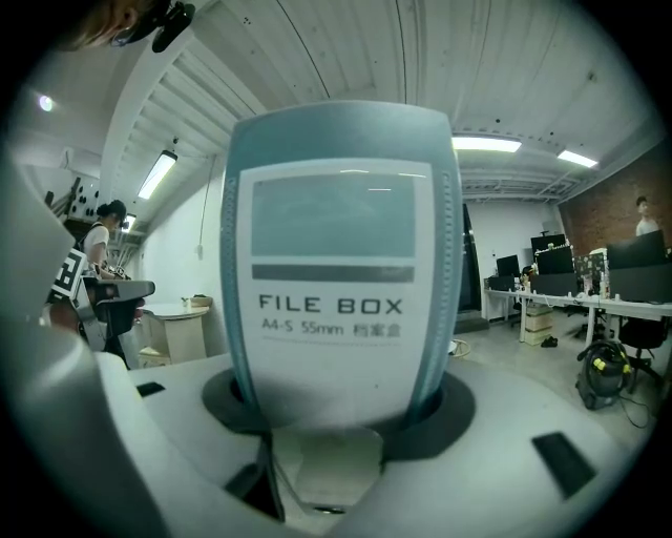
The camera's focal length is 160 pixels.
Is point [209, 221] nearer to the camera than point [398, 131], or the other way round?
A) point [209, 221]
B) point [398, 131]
B)
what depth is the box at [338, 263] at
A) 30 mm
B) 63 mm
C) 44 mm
C)
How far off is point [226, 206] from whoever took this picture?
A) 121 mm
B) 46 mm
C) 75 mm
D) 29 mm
B)
